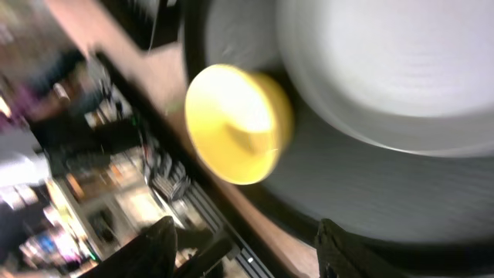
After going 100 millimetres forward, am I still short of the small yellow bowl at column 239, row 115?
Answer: yes
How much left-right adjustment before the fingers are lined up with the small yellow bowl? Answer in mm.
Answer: 8 millimetres to the left
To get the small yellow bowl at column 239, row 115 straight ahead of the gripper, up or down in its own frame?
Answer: down
